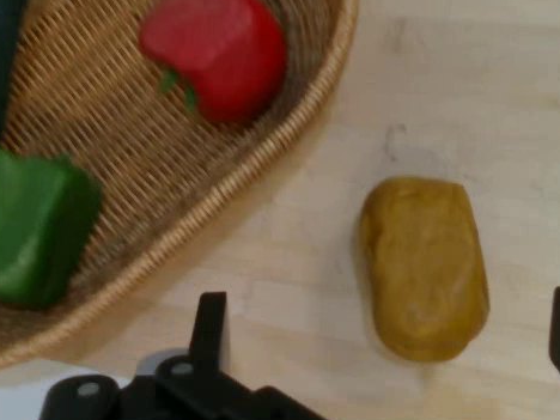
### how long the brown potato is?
9.0 cm

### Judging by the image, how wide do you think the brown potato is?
5.4 cm

